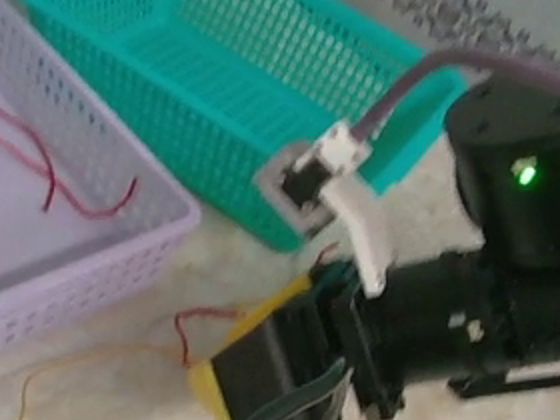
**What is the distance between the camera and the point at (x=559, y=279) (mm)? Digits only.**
325

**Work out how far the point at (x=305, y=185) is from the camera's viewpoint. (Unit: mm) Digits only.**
353

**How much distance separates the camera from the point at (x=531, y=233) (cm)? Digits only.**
30.4

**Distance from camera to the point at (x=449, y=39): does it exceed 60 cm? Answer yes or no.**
Yes

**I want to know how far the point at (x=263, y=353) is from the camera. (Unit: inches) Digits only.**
13.4

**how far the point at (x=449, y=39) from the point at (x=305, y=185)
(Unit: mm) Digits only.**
630

